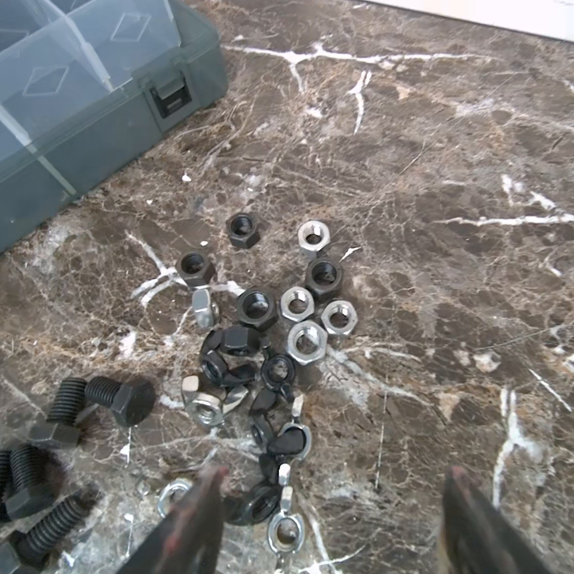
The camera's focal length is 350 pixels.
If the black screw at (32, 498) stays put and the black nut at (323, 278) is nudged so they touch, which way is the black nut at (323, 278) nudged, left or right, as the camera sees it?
left
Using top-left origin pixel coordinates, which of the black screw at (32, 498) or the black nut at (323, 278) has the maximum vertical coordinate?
the black screw
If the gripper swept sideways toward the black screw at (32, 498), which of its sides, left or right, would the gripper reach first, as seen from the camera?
right
